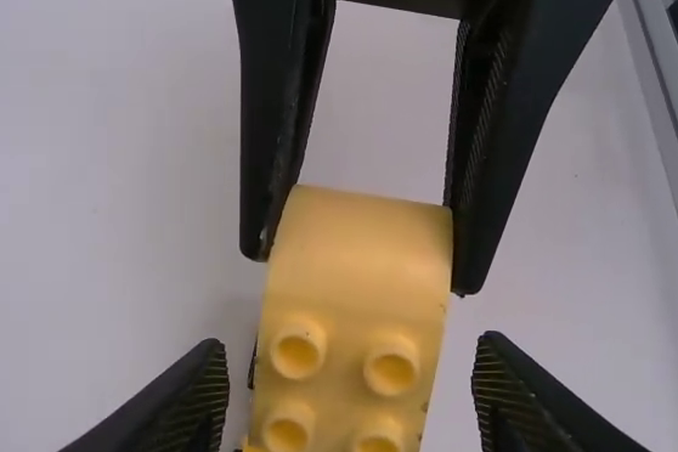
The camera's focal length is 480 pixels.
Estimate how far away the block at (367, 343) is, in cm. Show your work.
Physical size ≈ 3.0 cm
Edges: (259, 328), (440, 354)
Size in pixels = √((440 − 259)² + (354 − 328)²) = 183 px
Depth = focal length × physical size / size in pixels = 480 × 3.0 / 183 = 7.9 cm
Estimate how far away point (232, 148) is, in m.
0.257
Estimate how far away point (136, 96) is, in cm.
25.5
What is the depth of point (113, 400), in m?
0.183
